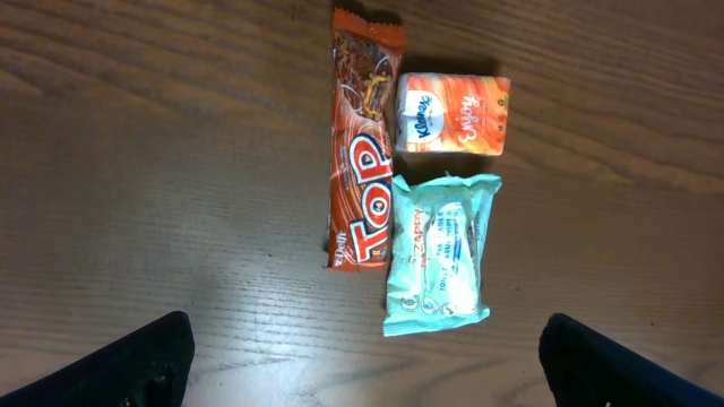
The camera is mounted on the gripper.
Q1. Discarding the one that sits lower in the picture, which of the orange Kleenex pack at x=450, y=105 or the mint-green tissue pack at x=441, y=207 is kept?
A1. the orange Kleenex pack

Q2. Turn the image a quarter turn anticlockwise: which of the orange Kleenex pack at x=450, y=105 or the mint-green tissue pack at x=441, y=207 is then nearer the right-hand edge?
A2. the mint-green tissue pack

